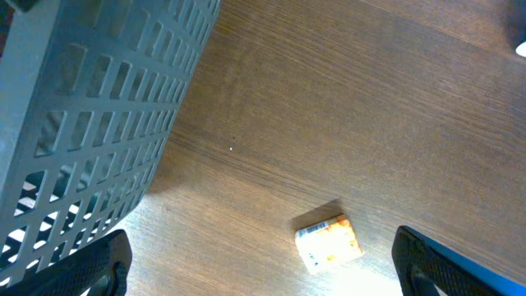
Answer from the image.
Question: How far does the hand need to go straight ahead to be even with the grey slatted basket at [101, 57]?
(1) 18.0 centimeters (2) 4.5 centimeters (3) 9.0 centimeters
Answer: (3)

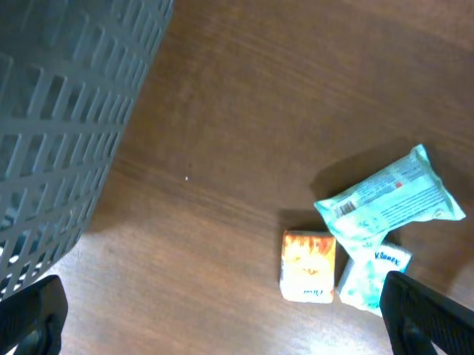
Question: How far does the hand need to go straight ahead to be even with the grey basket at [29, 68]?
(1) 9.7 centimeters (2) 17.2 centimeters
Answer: (1)

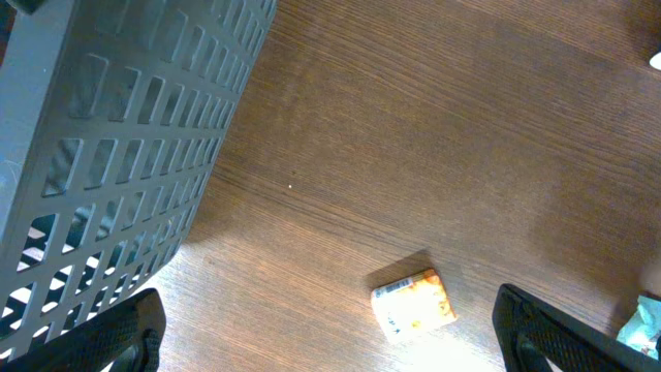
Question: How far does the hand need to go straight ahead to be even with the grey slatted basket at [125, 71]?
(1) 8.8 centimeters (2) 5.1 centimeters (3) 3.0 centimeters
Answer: (1)

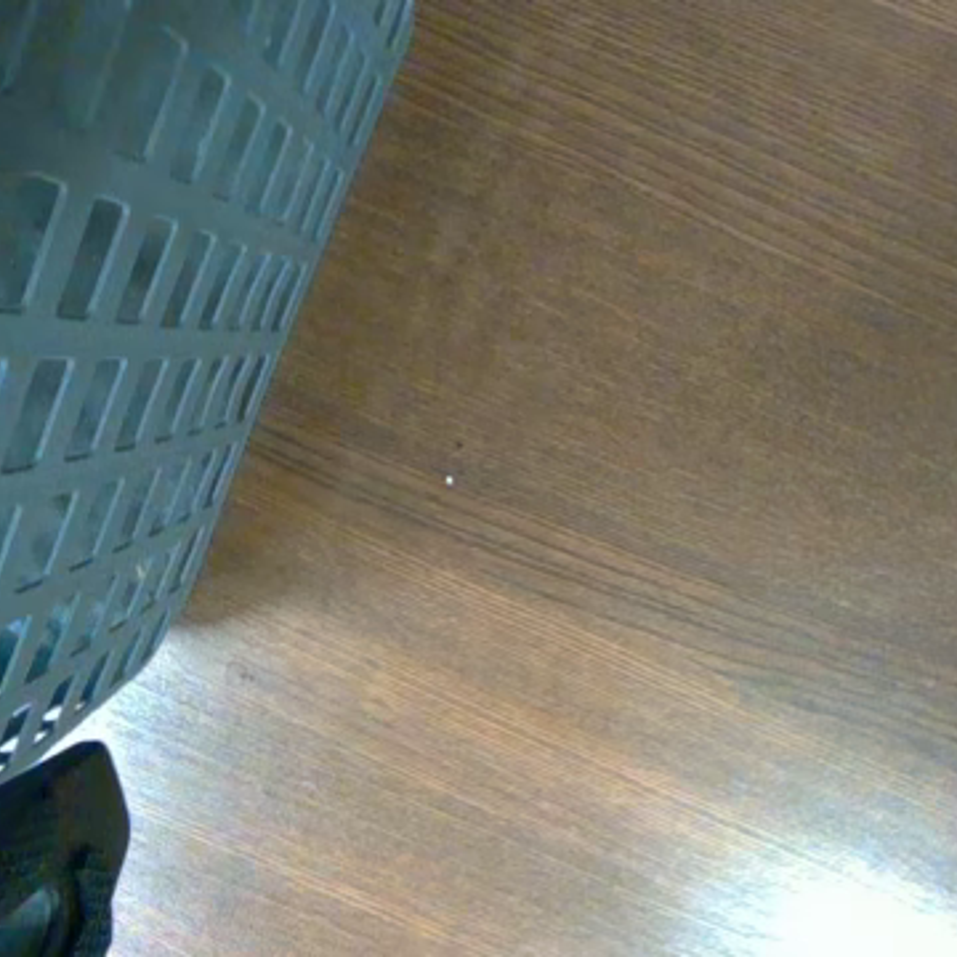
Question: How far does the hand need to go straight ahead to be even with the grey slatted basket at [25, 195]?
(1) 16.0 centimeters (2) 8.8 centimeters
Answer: (2)

